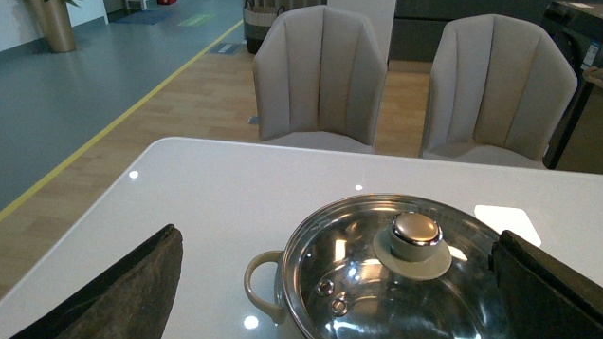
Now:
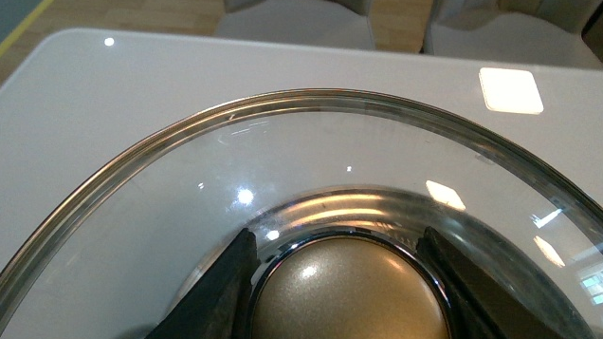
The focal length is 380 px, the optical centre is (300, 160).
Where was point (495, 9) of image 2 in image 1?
[471, 142]
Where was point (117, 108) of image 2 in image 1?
[206, 184]
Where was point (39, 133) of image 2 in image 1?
[153, 196]
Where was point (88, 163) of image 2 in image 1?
[190, 215]
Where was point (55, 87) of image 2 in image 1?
[162, 171]
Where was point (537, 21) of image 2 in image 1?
[505, 151]
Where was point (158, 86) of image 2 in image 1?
[234, 172]
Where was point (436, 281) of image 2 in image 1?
on the gripper
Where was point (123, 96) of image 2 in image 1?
[210, 177]
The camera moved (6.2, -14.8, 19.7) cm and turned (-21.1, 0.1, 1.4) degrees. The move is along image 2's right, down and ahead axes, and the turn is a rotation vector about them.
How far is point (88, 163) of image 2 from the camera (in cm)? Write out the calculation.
Same point in image 1: (190, 215)
Lens distortion: small
Without the rotation = (190, 215) rotated by (21.1, -0.1, -1.4) degrees = (187, 76)
Disparity in x = 187 - 88 = 99 px
Pixels from centre = 187 - 300 = -113 px
Depth = (focal length * move right - pixels from centre * move ahead) / disparity = (380 * 6.2 - (-113) * 19.7) / 99 = (2356 - (-2226.1)) / 99 = 4582.1 / 99 = 46.3 cm
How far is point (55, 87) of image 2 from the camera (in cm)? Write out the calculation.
Same point in image 1: (162, 171)
Lens distortion: small
Without the rotation = (162, 171) rotated by (21.1, -0.1, -1.4) degrees = (152, 30)
Disparity in x = 152 - 55 = 97 px
Pixels from centre = 152 - 300 = -148 px
Depth = (focal length * move right - pixels from centre * move ahead) / disparity = (380 * 6.2 - (-148) * 19.7) / 97 = (2356 - (-2915.6)) / 97 = 5271.6 / 97 = 54.3 cm
